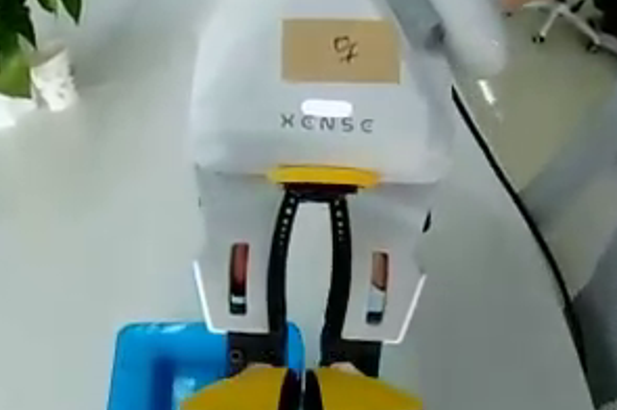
**Question:** How long is it, the tan label?
**Answer:** 1.0 inches.

**Question:** The blue container or the tan label, farther from camera?
**Answer:** The blue container.

